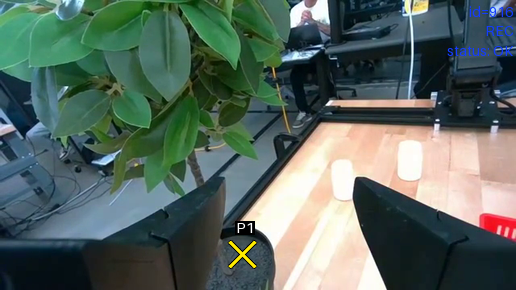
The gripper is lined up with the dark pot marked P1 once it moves 1.4 in to the left and 7.6 in down.
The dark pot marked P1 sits 13.5 in from the camera.
